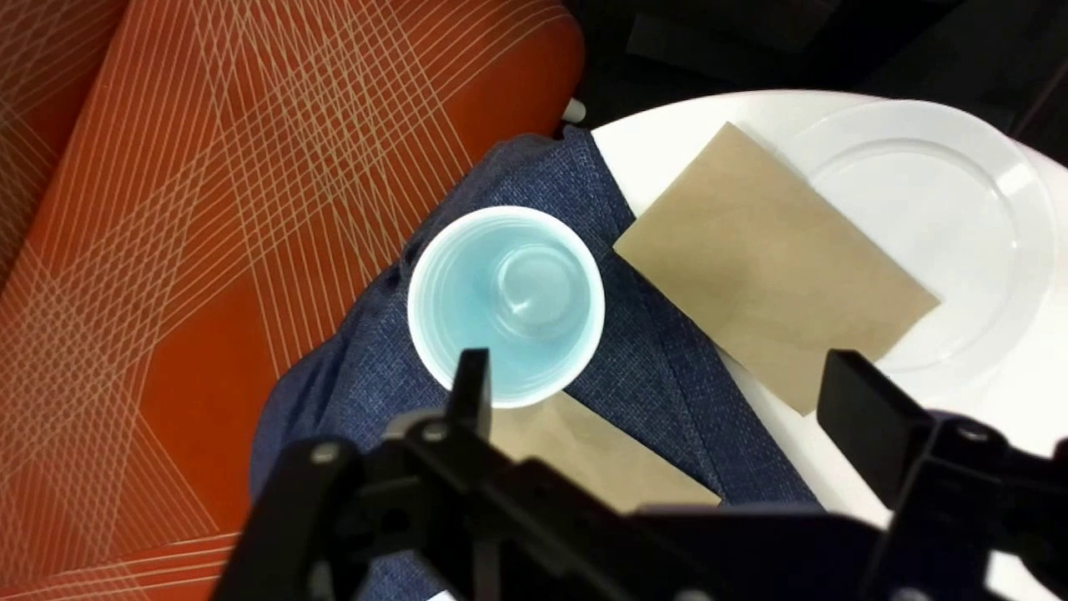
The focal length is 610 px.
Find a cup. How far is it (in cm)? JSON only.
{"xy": [506, 290], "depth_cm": 40.4}
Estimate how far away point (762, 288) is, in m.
0.378
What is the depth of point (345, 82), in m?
0.683
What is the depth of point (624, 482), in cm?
40.6
